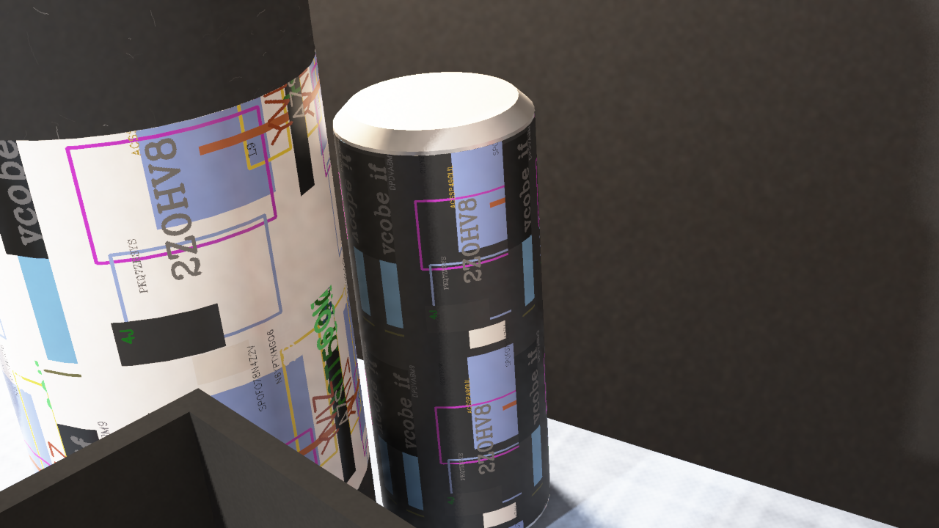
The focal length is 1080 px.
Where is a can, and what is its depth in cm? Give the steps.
Position in the image: (449, 295)
Edges: (357, 305), (542, 297)
Apparent span = √((542 − 357)² + (305 − 297)²) = 185 px
True span ≈ 5.1 cm
Depth = focal length × true span ÷ apparent span = 1080 × 5.1 ÷ 185 = 29.8 cm
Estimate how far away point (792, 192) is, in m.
0.485
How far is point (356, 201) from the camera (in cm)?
27.7
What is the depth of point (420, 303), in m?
0.281
